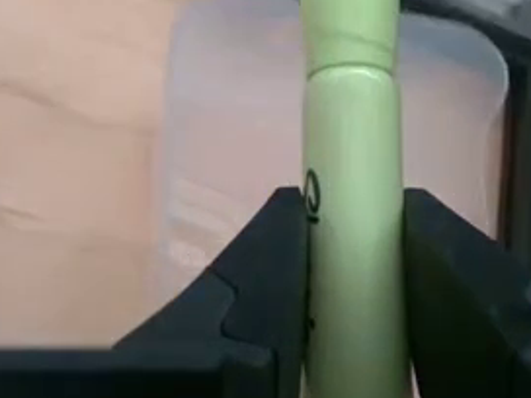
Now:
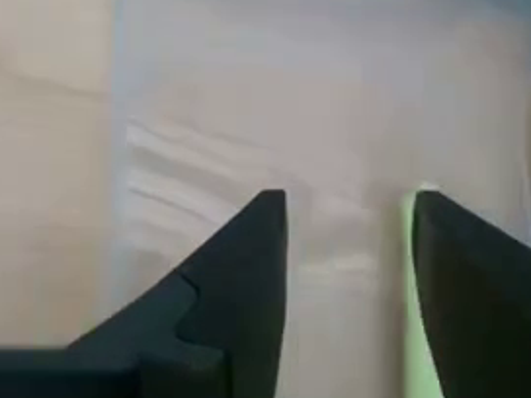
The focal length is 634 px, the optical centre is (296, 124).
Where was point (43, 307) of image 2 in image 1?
[92, 300]
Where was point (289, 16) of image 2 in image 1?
[293, 72]
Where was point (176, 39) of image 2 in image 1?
[202, 88]
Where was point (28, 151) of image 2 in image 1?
[82, 173]
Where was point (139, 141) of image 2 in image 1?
[171, 168]
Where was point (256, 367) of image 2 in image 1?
on the gripper
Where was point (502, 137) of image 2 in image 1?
[468, 175]
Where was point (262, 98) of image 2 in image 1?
[270, 137]
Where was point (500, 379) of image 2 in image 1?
on the gripper
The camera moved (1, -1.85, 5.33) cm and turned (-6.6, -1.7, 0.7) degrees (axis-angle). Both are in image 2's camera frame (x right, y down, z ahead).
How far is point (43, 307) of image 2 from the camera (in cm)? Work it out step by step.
Same point in image 1: (92, 300)
Lens distortion: small
Without the rotation = (92, 300) rotated by (6.6, 1.7, -0.7) degrees = (119, 225)
Disparity in y = 225 - 307 = -82 px
Pixels from centre = 225 - 124 = 101 px
Depth = (focal length * move down - pixels from centre * move ahead) / disparity = (634 * (-1.85) - 101 * 5.33) / (-82) = (-1172.9 - 538.33) / (-82) = -1711.23 / (-82) = 20.9 cm
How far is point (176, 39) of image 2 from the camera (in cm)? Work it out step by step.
Same point in image 1: (202, 88)
Lens distortion: small
Without the rotation = (202, 88) rotated by (6.6, 1.7, -0.7) degrees = (219, 15)
Disparity in x = 219 - 176 = 43 px
Pixels from centre = 219 - 296 = -77 px
Depth = (focal length * move right - pixels from centre * move ahead) / disparity = (634 * 1 - (-77) * 5.33) / 43 = (634 - (-410.41)) / 43 = 1044.41 / 43 = 24.3 cm
